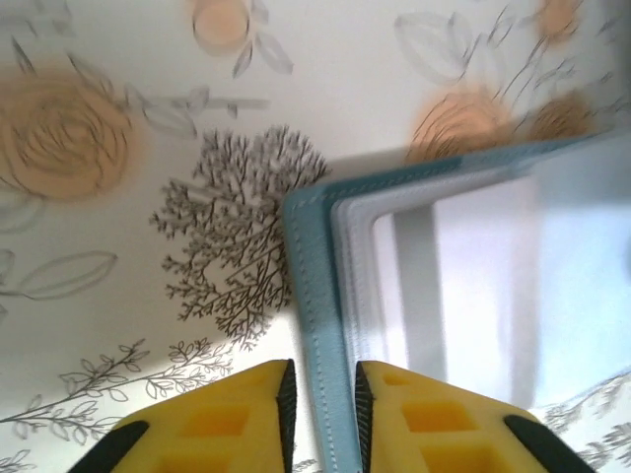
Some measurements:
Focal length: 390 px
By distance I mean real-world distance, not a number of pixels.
(1) how far apart point (165, 300) and point (286, 27)
Solution: roughly 7.3 cm
(2) How far away from the viewer does point (263, 151) sit?
Solution: It's roughly 9.6 cm from the lens.
(3) How far is point (183, 220) from where the picture was taken?
Solution: About 9.3 cm.
(4) Along the viewing direction, how far away is point (286, 27)?
Solution: Estimated at 9.1 cm.
